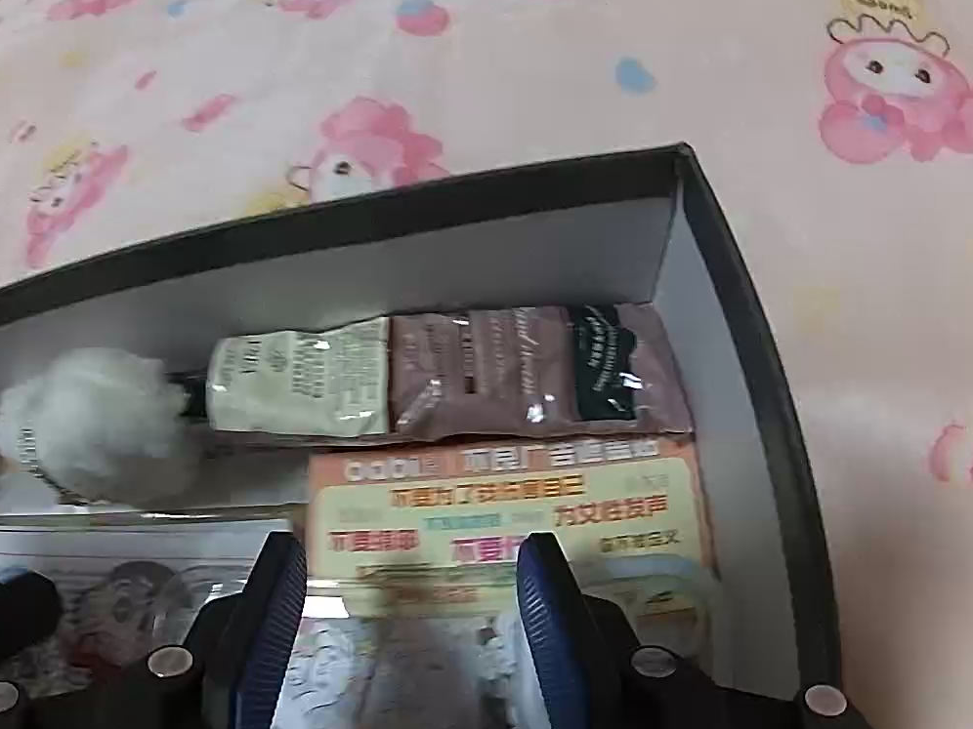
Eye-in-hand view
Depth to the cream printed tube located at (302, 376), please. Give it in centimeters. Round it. Approximately 16cm.
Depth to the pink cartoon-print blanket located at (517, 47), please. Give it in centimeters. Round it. Approximately 23cm.
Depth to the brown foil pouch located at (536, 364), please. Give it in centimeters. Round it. Approximately 15cm.
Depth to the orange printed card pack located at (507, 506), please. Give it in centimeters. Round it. Approximately 15cm.
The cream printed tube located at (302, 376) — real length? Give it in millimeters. Probably 50mm.
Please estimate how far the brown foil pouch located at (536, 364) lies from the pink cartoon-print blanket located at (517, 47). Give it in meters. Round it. Looks like 0.16m.
